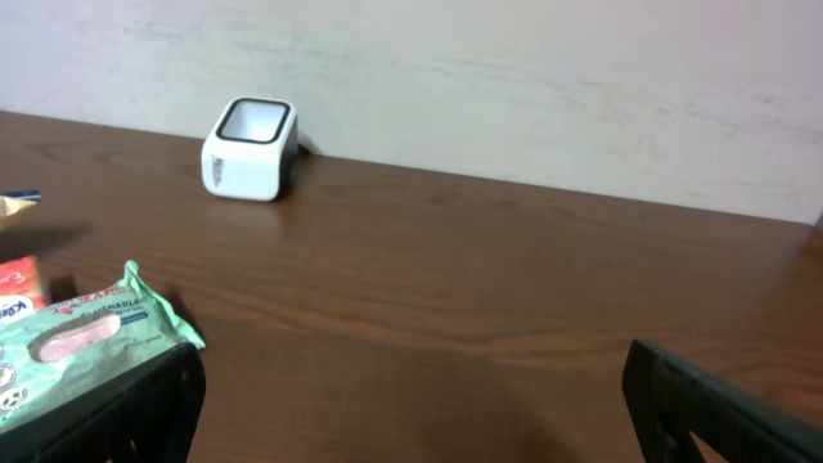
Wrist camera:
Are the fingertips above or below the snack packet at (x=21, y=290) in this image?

Below

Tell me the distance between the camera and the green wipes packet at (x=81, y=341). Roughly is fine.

Approx. 0.25 m

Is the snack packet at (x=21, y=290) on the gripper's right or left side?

Left

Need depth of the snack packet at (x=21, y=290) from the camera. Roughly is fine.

Approx. 0.28 m

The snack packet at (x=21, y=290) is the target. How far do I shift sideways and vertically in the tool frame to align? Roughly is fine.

0.26 m to the left; 0.08 m down

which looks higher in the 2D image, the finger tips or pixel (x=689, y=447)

The finger tips

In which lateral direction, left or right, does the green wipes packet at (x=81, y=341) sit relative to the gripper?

Left

